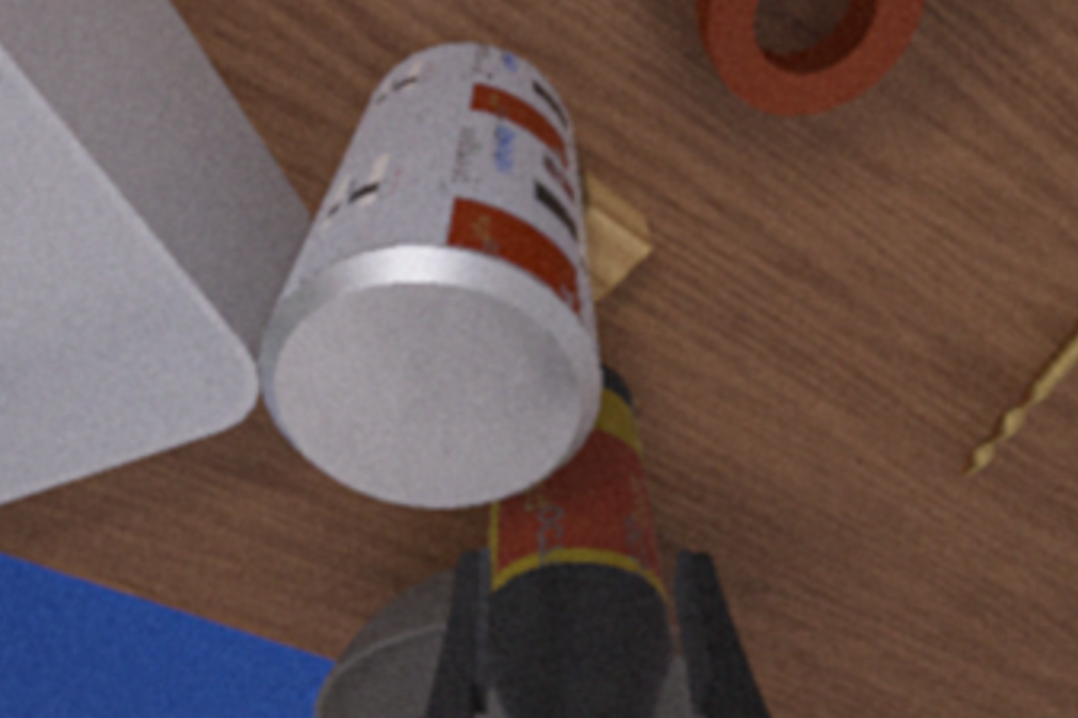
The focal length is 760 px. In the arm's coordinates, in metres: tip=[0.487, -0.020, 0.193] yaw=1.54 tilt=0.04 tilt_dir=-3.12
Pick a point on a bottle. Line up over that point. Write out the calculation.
Bottle: pixel (582, 643)
Spot straight below the gripper: (558, 193)
Error right in the image ≈ 0.004 m
Error up in the image ≈ -0.073 m
Image right, in the arm's axes = (cos(yaw), sin(yaw)) = (cos(1.54), sin(1.54)) = (0.031, 1.000)
Image up, in the arm's axes = (-sin(yaw), cos(yaw)) = (-1.000, 0.031)
Move = error right × image right + error up × image up = 0.004 × (0.031, 1.000) + (-0.073) × (-1.000, 0.031) = (0.073, 0.002) m
Goal = tip + move = (0.487, -0.020) + (0.073, 0.002) = (0.560, -0.018) m
Distance to move = √(0.073² + 0.002²) = 0.073 m
Lined up already (within 0.02 m)? 0.073 ≥ 0.02, so no
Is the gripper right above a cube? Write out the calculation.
Cube: pixel (610, 234)
Spot straight below the gripper: (558, 193)
Error right in the image ≈ 0.015 m
Error up in the image ≈ -0.001 m
Image right, in the arm's axes = (cos(yaw), sin(yaw)) = (cos(1.54), sin(1.54)) = (0.031, 1.000)
Image up, in the arm's axes = (-sin(yaw), cos(yaw)) = (-1.000, 0.031)
Move = error right × image right + error up × image up = 0.015 × (0.031, 1.000) + (-0.001) × (-1.000, 0.031) = (0.001, 0.015) m
Goal = tip + move = (0.487, -0.020) + (0.001, 0.015) = (0.488, -0.005) m
Distance to move = √(0.001² + 0.015²) = 0.015 m
Lined up (within 0.02 m)? 0.015 < 0.02, so yes
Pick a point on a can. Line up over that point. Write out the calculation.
Can: pixel (441, 291)
Spot straight below the gripper: (558, 193)
Error right in the image ≈ -0.024 m
Error up in the image ≈ 0.044 m, ignoring height (the point only appears below the landing spot because of the viewpoint)
Image right, in the arm's axes = (cos(yaw), sin(yaw)) = (cos(1.54), sin(1.54)) = (0.031, 1.000)
Image up, in the arm's axes = (-sin(yaw), cos(yaw)) = (-1.000, 0.031)
Move = error right × image right + error up × image up = -0.024 × (0.031, 1.000) + 0.044 × (-1.000, 0.031) = (-0.045, -0.023) m
Goal = tip + move = (0.487, -0.020) + (-0.045, -0.023) = (0.442, -0.043) m
Distance to move = √((-0.045)² + (-0.023)²) = 0.051 m
Lined up already (within 0.02 m)? 0.051 ≥ 0.02, so no
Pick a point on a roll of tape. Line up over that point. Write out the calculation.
Roll of tape: pixel (862, 23)
Spot straight below the gripper: (558, 193)
Error right in the image ≈ 0.081 m
Error up in the image ≈ 0.058 m
Image right, in the arm's axes = (cos(yaw), sin(yaw)) = (cos(1.54), sin(1.54)) = (0.031, 1.000)
Image up, in the arm's axes = (-sin(yaw), cos(yaw)) = (-1.000, 0.031)
Move = error right × image right + error up × image up = 0.081 × (0.031, 1.000) + 0.058 × (-1.000, 0.031) = (-0.055, 0.083) m
Goal = tip + move = (0.487, -0.020) + (-0.055, 0.083) = (0.432, 0.063) m
Distance to move = √((-0.055)² + 0.083²) = 0.100 m
Lined up already (within 0.02 m)? 0.100 ≥ 0.02, so no
